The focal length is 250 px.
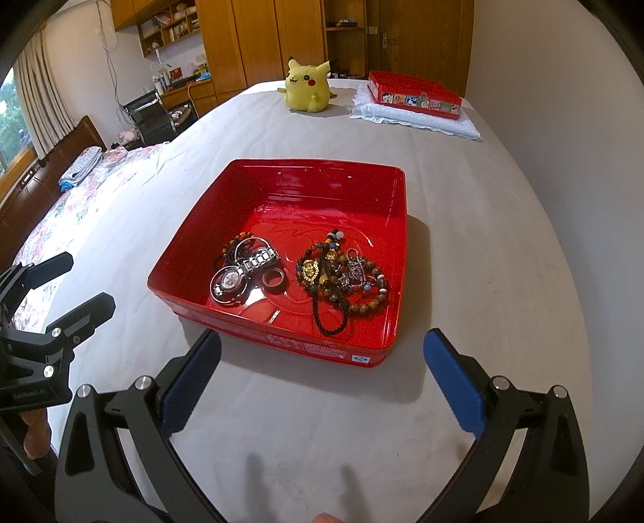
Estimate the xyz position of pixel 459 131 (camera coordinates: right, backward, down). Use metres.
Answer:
(0.351, -0.502, -0.342)

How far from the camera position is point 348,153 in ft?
1.442

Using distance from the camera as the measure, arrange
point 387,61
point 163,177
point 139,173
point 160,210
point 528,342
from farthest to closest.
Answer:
point 387,61 → point 139,173 → point 163,177 → point 160,210 → point 528,342

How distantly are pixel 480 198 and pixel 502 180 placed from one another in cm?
12.7

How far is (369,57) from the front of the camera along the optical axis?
67.62 inches

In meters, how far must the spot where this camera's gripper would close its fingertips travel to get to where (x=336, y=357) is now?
0.091

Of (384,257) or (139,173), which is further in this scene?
(139,173)

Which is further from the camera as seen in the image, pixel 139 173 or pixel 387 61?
pixel 387 61

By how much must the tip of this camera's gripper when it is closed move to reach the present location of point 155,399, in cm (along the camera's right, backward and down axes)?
(-5.7, 7.0, 0.8)

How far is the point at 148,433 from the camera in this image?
0.042 m

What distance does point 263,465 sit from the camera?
0.165m

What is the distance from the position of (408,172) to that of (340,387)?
1.182 feet

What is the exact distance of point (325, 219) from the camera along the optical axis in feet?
1.108

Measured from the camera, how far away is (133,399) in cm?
5.3

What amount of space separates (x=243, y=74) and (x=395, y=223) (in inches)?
88.83

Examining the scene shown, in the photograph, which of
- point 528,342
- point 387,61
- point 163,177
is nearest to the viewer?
point 528,342

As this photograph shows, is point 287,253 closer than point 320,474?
No

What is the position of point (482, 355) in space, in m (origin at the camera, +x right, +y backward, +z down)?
(0.169, -0.211, 0.097)

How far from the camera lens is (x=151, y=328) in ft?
0.821

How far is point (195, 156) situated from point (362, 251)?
470mm

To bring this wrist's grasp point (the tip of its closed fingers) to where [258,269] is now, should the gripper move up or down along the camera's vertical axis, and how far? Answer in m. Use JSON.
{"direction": "up", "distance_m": 0.030}

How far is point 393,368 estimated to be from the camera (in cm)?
21.6

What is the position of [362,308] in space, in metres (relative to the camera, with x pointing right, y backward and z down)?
(0.040, -0.245, 0.045)

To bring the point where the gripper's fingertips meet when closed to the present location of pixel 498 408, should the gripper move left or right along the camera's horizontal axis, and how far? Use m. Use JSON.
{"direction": "right", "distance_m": 0.052}

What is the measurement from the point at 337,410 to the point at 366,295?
12.4cm

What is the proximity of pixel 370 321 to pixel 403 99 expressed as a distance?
0.587 meters

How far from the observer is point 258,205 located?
0.365 m
